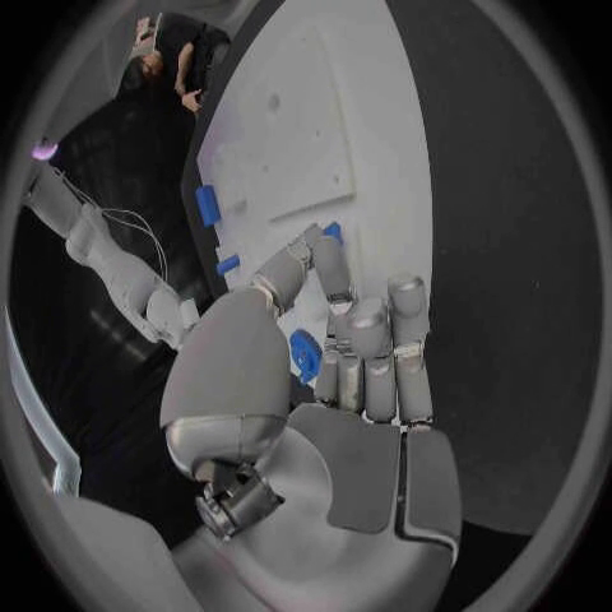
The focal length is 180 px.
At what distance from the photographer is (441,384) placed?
4.63 inches

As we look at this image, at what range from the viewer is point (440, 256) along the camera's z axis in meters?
0.089

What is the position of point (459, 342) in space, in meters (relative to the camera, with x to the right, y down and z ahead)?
(0.111, 0.021, 0.096)

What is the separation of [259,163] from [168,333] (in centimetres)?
39.9

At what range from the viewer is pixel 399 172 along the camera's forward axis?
0.084 m

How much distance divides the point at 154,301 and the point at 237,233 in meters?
0.268

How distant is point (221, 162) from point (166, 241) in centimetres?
83.6

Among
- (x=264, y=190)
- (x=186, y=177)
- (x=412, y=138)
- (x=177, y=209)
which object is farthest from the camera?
(x=177, y=209)

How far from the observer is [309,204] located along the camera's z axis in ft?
0.429

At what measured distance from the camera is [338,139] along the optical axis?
0.091 metres

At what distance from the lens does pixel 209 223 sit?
0.269 metres

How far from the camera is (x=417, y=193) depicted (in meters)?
0.082

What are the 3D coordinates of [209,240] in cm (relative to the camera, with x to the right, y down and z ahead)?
(-26.8, -14.4, 40.7)

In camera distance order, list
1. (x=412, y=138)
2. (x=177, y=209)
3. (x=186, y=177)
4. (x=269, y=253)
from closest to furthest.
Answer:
1. (x=412, y=138)
2. (x=269, y=253)
3. (x=186, y=177)
4. (x=177, y=209)

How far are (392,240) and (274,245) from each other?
13.2cm

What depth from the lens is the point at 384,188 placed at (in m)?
0.095

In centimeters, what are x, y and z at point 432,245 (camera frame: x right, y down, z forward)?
(7.9, -3.1, 8.9)

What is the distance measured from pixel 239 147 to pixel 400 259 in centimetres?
20.4

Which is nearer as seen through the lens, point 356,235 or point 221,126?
point 356,235

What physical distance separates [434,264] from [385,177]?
5.5 cm

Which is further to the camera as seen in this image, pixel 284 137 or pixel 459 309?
pixel 284 137

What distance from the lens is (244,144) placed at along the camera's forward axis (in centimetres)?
15.5
